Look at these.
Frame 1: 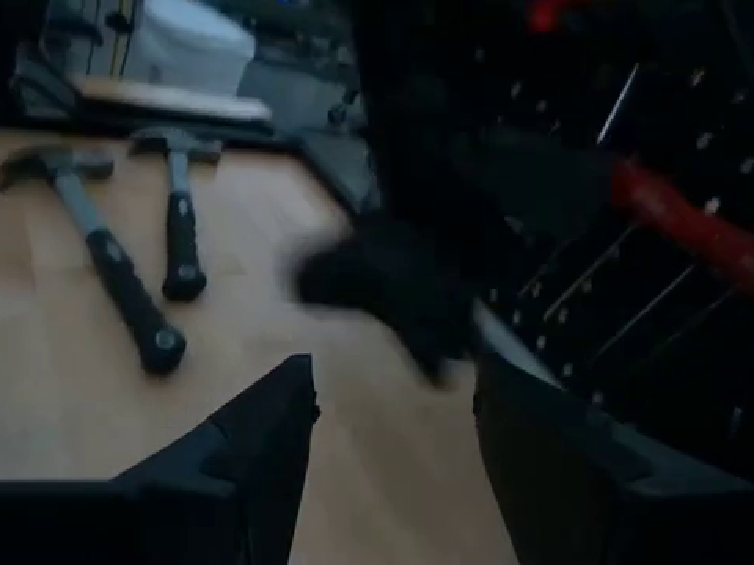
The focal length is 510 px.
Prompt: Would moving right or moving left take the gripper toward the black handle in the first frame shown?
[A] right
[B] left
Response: B

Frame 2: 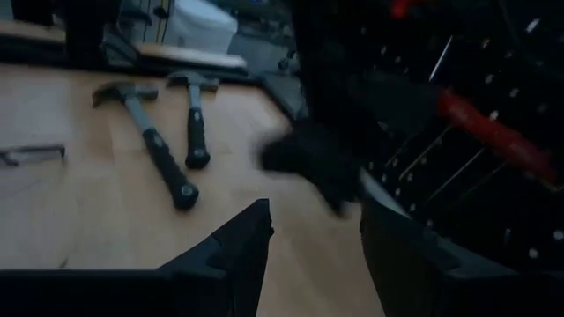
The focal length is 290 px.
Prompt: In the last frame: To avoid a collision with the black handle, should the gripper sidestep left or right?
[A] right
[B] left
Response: A

